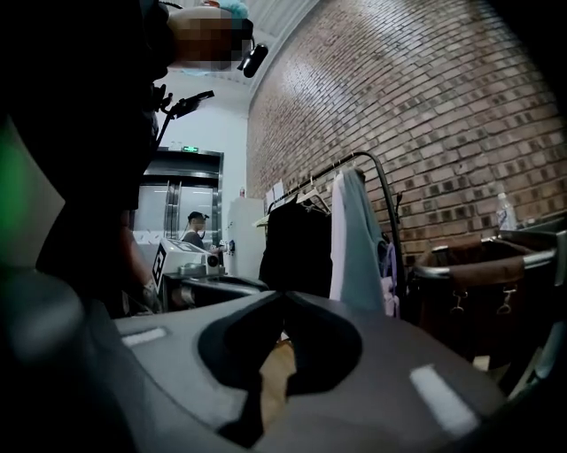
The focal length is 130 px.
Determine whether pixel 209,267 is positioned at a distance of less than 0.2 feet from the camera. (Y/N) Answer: N
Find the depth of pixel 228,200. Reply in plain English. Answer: Along the camera's viewing axis, pixel 228,200 is 8.3 feet out.
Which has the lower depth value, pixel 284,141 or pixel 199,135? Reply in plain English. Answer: In this photo, of pixel 284,141 and pixel 199,135, the one closer to the camera is pixel 284,141.
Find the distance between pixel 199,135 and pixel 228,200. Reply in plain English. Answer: Straight-line distance, pixel 199,135 to pixel 228,200: 5.5 feet.
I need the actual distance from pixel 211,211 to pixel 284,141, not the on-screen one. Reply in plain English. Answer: The distance from pixel 211,211 to pixel 284,141 is 6.4 feet.
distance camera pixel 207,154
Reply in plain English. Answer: The z-distance from the camera to pixel 207,154 is 7.8 feet.
